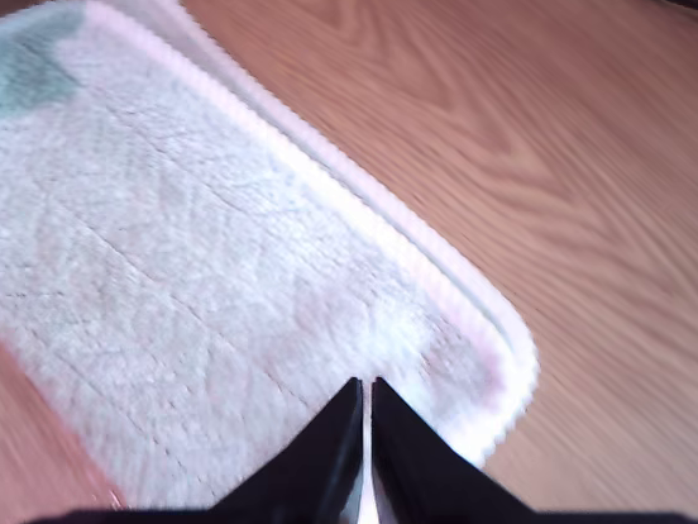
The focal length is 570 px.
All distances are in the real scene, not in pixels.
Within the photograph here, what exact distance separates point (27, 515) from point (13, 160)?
0.144 metres

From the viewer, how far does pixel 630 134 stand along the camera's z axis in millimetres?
270

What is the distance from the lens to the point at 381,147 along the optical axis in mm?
262

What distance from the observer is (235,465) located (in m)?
0.198

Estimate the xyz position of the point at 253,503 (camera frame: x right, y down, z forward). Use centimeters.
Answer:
(-1.3, 3.3, 7.8)

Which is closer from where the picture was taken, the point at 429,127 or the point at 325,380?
the point at 325,380

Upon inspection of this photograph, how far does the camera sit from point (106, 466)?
197mm

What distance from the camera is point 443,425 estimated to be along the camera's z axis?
0.679 feet

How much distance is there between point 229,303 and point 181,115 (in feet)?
0.314

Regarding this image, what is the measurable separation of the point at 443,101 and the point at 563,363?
0.134m

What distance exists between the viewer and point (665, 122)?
0.274 metres

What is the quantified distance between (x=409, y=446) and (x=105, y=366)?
15.2 cm

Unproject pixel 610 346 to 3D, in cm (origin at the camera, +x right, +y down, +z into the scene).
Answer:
(10.2, 3.3, 22.3)

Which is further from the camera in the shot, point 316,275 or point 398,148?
point 398,148

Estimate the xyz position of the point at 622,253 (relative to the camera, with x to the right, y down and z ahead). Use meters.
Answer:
(0.116, -0.003, 0.242)

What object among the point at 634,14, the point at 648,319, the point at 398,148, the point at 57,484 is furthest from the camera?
the point at 634,14

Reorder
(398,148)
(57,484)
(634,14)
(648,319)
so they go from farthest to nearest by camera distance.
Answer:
(634,14) > (398,148) > (648,319) > (57,484)

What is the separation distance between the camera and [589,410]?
0.694 feet

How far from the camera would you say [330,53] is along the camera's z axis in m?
0.286

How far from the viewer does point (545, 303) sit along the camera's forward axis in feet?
0.757

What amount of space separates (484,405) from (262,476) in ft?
0.464

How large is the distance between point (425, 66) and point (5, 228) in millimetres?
200

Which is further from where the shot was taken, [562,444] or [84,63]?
[84,63]
